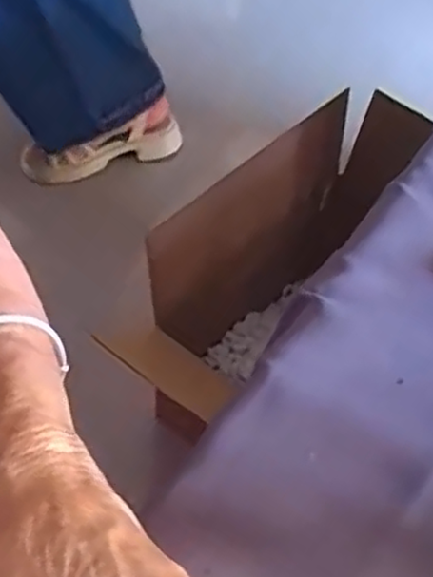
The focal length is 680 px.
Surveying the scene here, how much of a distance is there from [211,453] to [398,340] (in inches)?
4.20

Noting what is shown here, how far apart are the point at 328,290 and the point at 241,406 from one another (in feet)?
0.262

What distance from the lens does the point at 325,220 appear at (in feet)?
3.069

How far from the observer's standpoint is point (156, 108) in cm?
111.5

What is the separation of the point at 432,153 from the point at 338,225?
530 millimetres

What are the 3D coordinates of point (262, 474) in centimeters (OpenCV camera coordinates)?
(1.9, 7.7, 26.8)

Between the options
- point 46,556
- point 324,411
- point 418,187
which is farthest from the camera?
point 418,187

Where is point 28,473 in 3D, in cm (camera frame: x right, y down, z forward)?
(-5.6, 5.5, 19.7)

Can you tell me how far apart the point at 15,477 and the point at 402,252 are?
0.773 ft

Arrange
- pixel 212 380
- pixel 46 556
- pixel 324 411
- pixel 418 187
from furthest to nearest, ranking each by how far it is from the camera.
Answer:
pixel 212 380 → pixel 418 187 → pixel 324 411 → pixel 46 556

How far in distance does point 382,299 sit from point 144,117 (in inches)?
32.35

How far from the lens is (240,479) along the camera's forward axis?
0.874ft

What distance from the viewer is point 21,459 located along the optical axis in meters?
0.201

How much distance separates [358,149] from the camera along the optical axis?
2.917ft

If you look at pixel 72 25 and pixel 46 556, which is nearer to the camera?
pixel 46 556

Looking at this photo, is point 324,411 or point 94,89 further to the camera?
point 94,89

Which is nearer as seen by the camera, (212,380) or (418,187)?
(418,187)

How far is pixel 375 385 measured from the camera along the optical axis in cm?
30.0

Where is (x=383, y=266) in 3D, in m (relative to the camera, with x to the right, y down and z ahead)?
(0.085, -0.009, 0.349)

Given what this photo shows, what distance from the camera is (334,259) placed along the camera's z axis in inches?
13.92

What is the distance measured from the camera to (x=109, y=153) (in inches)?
44.65

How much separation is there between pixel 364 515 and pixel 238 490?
0.173 feet

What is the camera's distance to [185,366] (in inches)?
27.49
